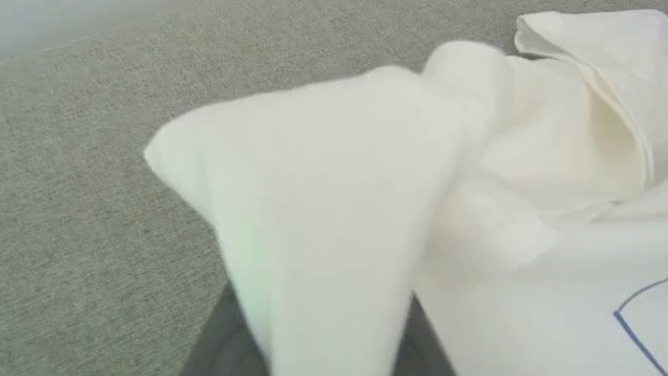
Depth check: which is nearer the camera, pixel [653, 60] or pixel [606, 257]?
A: pixel [653, 60]
B: pixel [606, 257]
Answer:
B: pixel [606, 257]
Along the viewing direction, how far away is pixel [651, 325]?
A: 11.0 centimetres
B: 7.3 centimetres
C: 16.6 centimetres
Answer:
C: 16.6 centimetres
At what distance from the camera does pixel [544, 325] appear?
A: 28.2 centimetres
B: 16.0 centimetres
Answer:
B: 16.0 centimetres
the depth at pixel [142, 362]?
A: 16.2 centimetres
B: 11.4 centimetres
Answer:
A: 16.2 centimetres
What is the depth value of pixel [536, 61]?
A: 31.6 centimetres
B: 22.3 centimetres
Answer:
B: 22.3 centimetres
Give the 3D distance separating pixel [536, 61] and pixel [653, 60].
A: 6.6 centimetres
B: 3.9 centimetres
C: 11.2 centimetres
Answer:
A: 6.6 centimetres
Depth estimate for pixel [112, 293], please.
A: 67.6 centimetres
B: 34.1 centimetres
C: 17.2 centimetres
D: 134.3 centimetres
Answer:
C: 17.2 centimetres
